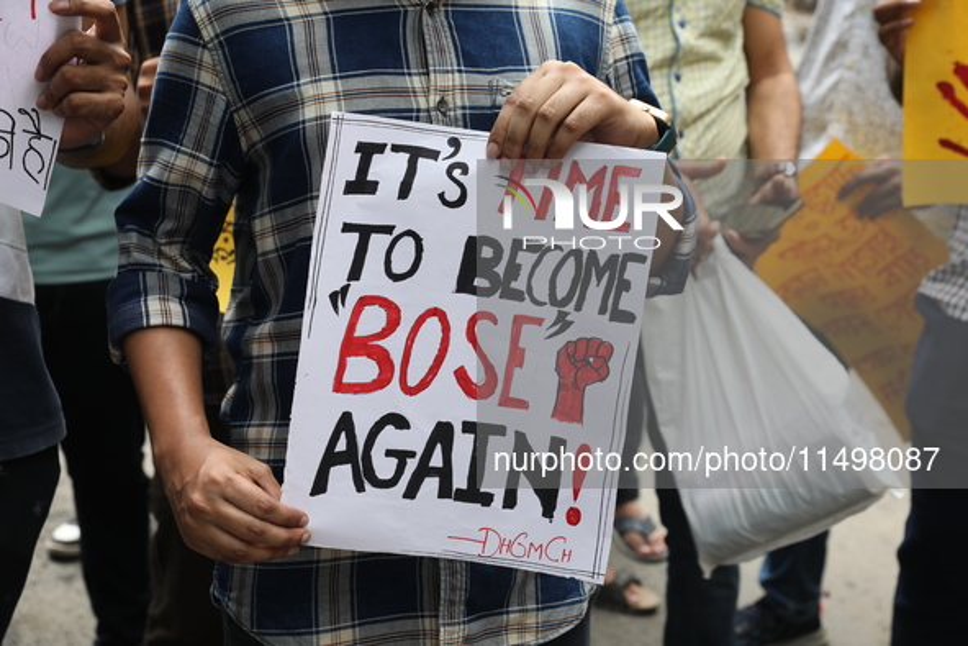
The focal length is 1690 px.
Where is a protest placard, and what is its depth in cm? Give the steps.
Position in the image: (467, 348)
Edge pixels: (447, 555), (484, 135)
Apparent size = sqrt((484 - 447)**2 + (555 - 135)**2) = 422 px
Real size ~ 37.7 cm
Depth = focal length * real size / apparent size = 1690 * 37.7 / 422 = 151.0 cm
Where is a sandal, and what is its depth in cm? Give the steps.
Position in the image: (619, 597)
Edge pixels: (598, 589), (660, 602)
Apparent size = sqrt((660 - 598)**2 + (602 - 589)**2) = 63 px
Real size ~ 10.9 cm
Depth = focal length * real size / apparent size = 1690 * 10.9 / 63 = 292.4 cm
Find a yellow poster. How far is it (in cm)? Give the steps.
Position in the image: (855, 276)
Edge pixels: (813, 164), (908, 430)
Apparent size = sqrt((908 - 813)**2 + (430 - 164)**2) = 282 px
Real size ~ 35.3 cm
Depth = focal length * real size / apparent size = 1690 * 35.3 / 282 = 211.5 cm
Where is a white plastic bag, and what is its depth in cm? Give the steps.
Position in the image: (754, 415)
Edge pixels: (698, 268), (800, 536)
Apparent size = sqrt((800 - 698)**2 + (536 - 268)**2) = 287 px
Real size ~ 35.4 cm
Depth = focal length * real size / apparent size = 1690 * 35.4 / 287 = 208.5 cm
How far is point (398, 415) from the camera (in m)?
1.50
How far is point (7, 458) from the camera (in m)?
1.67
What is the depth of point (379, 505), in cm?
149.6
